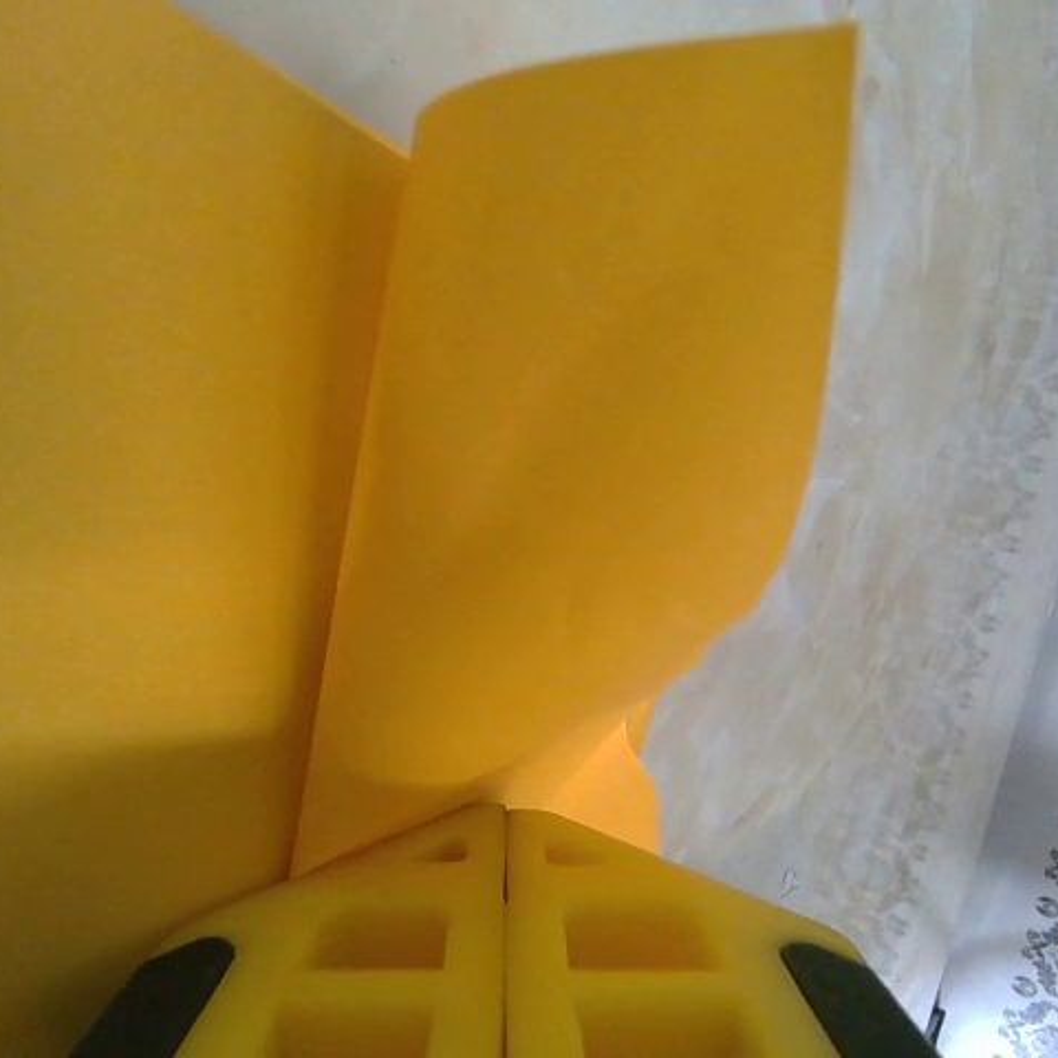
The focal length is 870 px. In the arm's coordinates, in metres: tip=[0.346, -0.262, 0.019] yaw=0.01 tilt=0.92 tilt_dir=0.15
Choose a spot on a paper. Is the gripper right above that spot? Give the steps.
Paper: pixel (580, 439)
Where the gripper would land: (474, 836)
Gap right in the picture ≈ -0.003 m
Gap up in the picture ≈ 0.047 m
Picture right, in the arm's axes = (cos(yaw), sin(yaw)) = (cos(0.01), sin(0.01)) = (1.000, 0.010)
Picture up, in the arm's axes = (-sin(yaw), cos(yaw)) = (-0.010, 1.000)
Move = gap right × picture right + gap up × picture up = -0.003 × (1.000, 0.010) + 0.047 × (-0.010, 1.000) = (-0.003, 0.047) m
Goal = tip + move = (0.346, -0.262) + (-0.003, 0.047) = (0.343, -0.215) m
Length of the move = √((-0.003)² + 0.047²) = 0.047 m
Lined up (within 0.02 m)? 0.047 ≥ 0.02, so no
